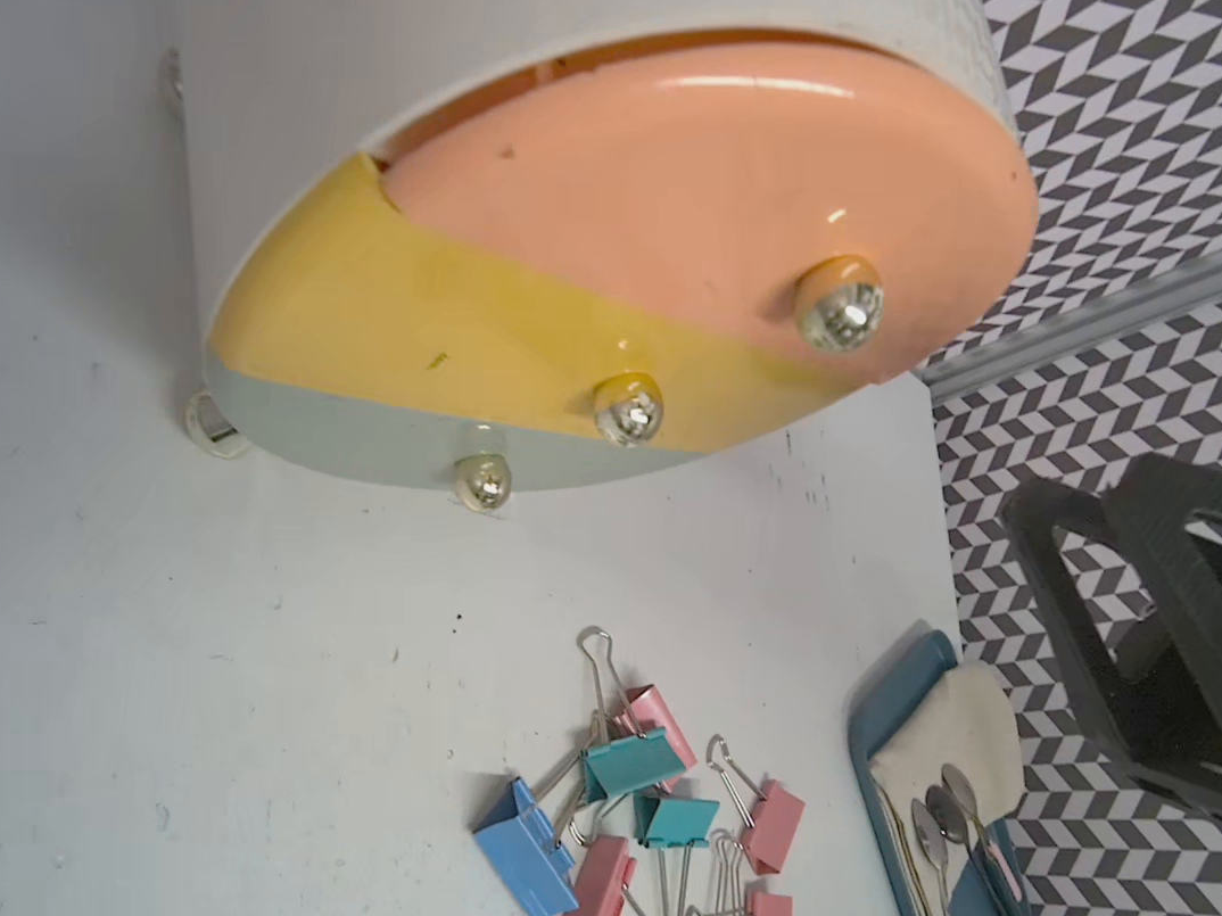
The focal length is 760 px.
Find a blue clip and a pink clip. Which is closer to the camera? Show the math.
Blue clip: pixel (523, 850), depth ≈ 33.4 cm
Pink clip: pixel (607, 868), depth ≈ 37.3 cm
Depths: 33.4 < 37.3
Closer to the camera: blue clip
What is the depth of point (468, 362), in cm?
21.1
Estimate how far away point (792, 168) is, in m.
0.159
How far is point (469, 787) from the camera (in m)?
0.339
